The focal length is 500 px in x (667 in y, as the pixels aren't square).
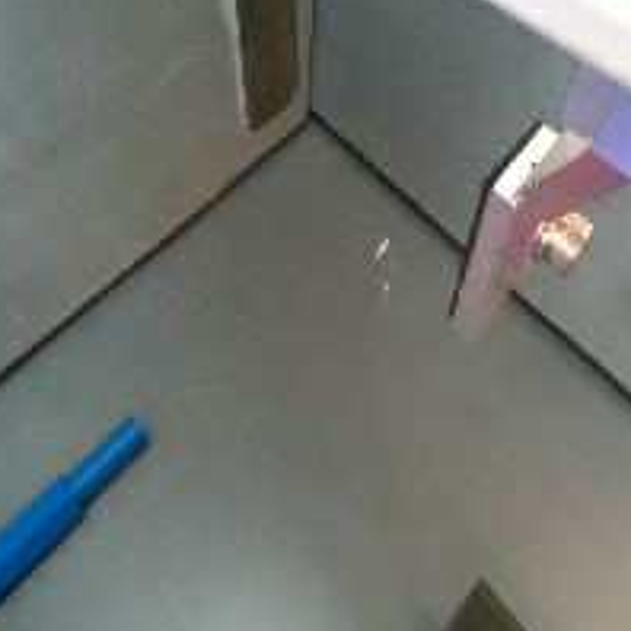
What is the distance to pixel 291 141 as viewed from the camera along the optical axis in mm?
427

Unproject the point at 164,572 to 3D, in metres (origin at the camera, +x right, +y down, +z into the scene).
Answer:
(-0.083, 0.106, 0.279)

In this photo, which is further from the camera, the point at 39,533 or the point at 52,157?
the point at 52,157

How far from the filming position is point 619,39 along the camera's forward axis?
0.06 meters

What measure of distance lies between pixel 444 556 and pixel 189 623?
0.14 m

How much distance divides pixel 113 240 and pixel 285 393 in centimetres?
15.0

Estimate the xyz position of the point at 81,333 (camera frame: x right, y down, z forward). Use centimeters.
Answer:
(-16.2, 0.9, 34.8)

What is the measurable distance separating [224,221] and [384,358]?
150 millimetres

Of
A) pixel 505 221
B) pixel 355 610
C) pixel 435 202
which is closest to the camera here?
pixel 505 221

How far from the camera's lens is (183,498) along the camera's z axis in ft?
0.97

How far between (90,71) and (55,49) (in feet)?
0.07

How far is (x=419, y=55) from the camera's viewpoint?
0.38 metres

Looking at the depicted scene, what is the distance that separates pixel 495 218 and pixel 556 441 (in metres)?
0.23

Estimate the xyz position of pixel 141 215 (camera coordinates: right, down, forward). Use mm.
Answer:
(-126, -55, 364)

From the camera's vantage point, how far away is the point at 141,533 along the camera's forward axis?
0.946 feet

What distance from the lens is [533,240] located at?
0.369ft

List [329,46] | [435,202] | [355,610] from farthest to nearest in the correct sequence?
1. [329,46]
2. [435,202]
3. [355,610]

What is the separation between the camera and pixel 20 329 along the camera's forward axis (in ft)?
1.08

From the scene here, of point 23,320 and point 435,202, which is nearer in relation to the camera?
point 23,320

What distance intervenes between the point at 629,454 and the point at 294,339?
21.6 cm

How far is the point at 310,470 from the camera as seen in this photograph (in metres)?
0.30

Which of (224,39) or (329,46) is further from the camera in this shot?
(329,46)

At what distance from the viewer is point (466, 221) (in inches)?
14.32
